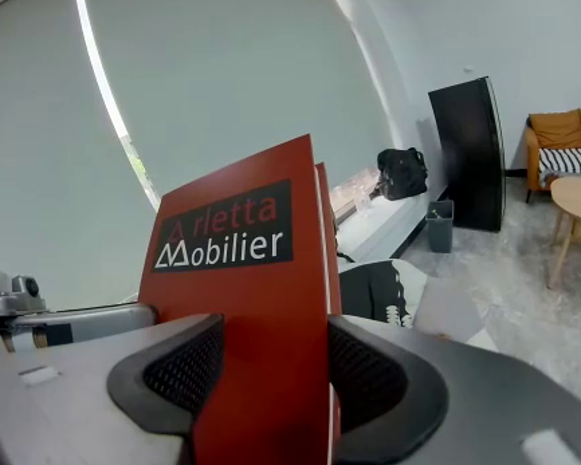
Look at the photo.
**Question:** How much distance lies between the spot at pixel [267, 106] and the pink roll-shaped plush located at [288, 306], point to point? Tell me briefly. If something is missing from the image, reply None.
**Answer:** None

**Question:** How far apart, point to point, are the book located at [235, 267] and the spot at pixel [98, 304]? Use a full sentence. If something is missing from the image, reply None.
**Answer:** The segment joining the book located at [235, 267] and the spot at pixel [98, 304] has a length of 103 centimeters.

**Question:** Check whether the distance from the camera to the spot at pixel [89, 209] is below 30 centimeters. True or false?
**Answer:** false

**Question:** Depth to the spot at pixel [345, 36], please. Use a full sentence.
**Answer:** The estimated depth of the spot at pixel [345, 36] from the camera is 111 centimeters.

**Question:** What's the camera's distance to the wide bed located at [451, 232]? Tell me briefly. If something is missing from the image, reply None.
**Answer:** None

